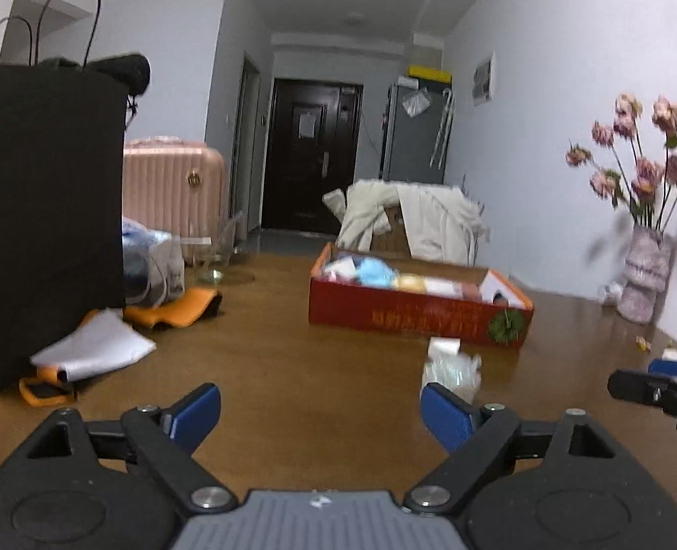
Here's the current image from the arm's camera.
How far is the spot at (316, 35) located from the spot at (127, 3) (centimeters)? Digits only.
248.6
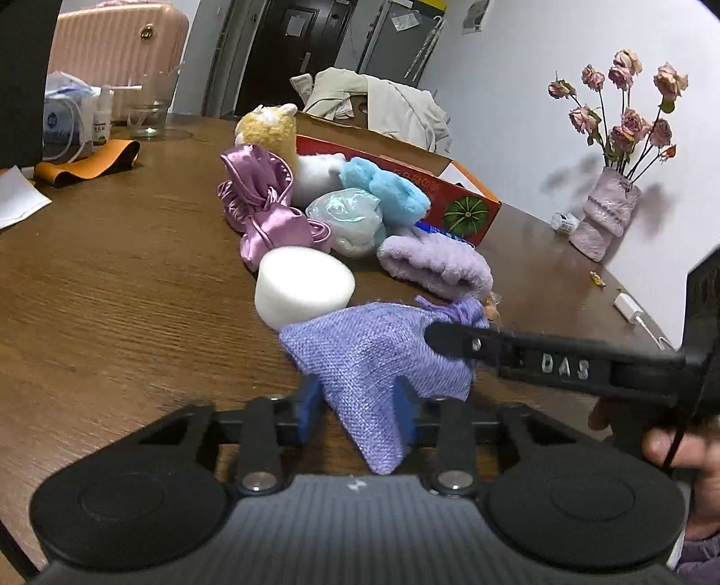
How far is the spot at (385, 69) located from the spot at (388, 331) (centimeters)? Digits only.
317.5
